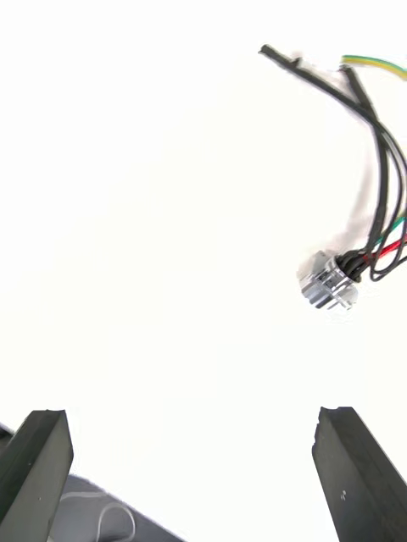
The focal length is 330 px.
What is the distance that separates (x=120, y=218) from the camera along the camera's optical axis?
0.276 metres

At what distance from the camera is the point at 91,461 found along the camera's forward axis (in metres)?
0.346

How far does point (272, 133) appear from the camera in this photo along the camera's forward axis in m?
0.219

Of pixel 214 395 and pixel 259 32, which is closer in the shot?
pixel 259 32

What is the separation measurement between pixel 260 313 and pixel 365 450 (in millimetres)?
168

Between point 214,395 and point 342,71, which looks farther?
point 214,395

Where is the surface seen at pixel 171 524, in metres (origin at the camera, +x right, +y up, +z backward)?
(-0.028, -0.251, -0.323)

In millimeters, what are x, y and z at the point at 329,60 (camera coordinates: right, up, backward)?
(78, 126, -198)

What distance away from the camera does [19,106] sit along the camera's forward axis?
28.8 cm

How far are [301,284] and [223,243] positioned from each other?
0.063 m

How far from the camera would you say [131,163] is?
0.865ft

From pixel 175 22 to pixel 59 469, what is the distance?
268 mm

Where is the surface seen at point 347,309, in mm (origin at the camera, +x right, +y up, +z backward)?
(95, -26, -215)

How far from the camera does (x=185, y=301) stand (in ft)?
0.882

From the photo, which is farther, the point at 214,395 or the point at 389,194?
the point at 214,395

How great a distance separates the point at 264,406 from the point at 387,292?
0.127 m

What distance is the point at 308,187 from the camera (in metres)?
0.217

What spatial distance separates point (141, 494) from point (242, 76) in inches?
15.03

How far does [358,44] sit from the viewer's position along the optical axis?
19.1cm

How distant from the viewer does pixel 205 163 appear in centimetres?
24.1

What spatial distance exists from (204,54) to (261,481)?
333 millimetres
